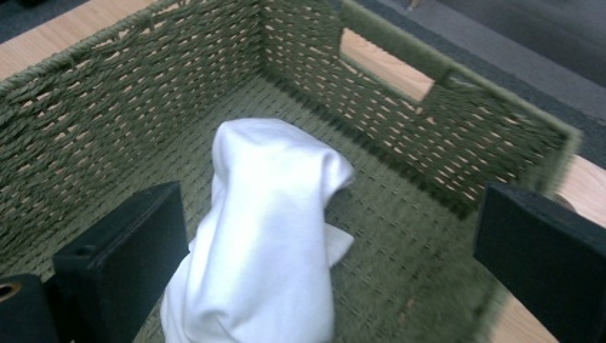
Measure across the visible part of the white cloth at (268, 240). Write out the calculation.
Real span ≈ 10.4 cm
Edges: (199, 225), (340, 257)
Span in the image = √((340 − 199)² + (257 − 225)²) = 145 px
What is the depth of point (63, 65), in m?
0.178
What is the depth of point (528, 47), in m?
1.317
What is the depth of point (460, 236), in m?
0.244
